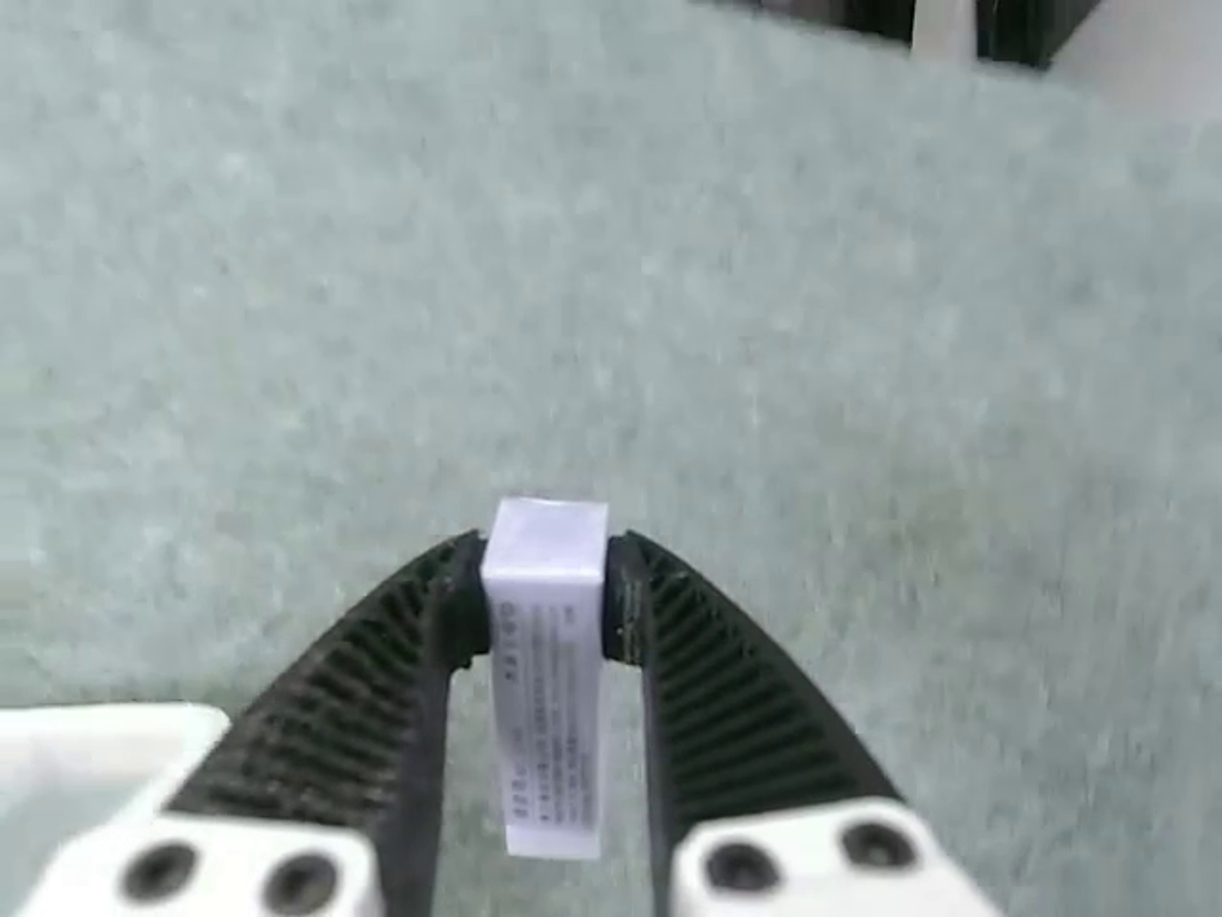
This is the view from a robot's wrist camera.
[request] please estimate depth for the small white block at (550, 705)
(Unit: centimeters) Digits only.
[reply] 13.7
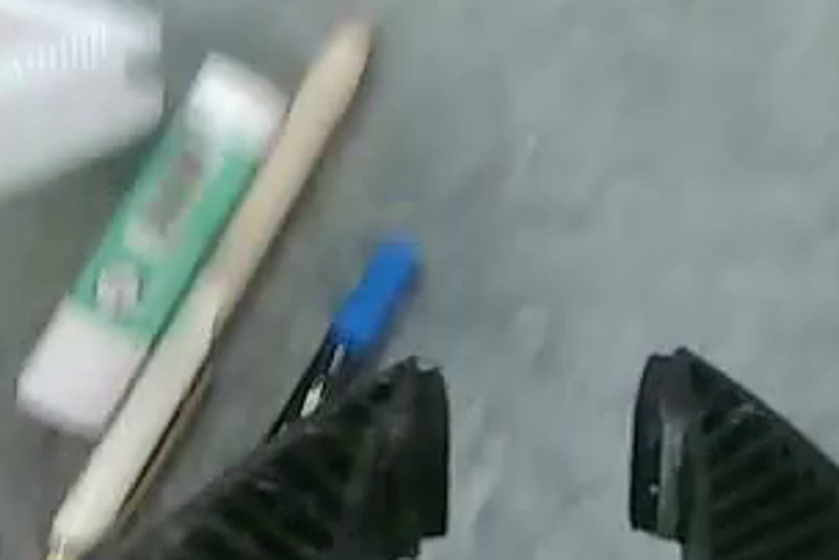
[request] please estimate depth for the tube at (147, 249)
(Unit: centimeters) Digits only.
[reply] 26.5
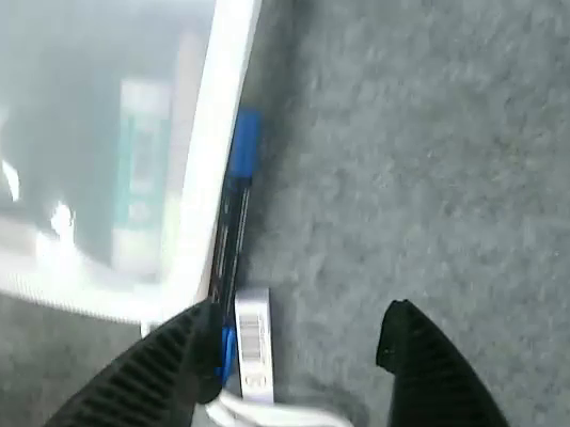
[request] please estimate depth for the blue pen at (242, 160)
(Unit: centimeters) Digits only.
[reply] 19.4
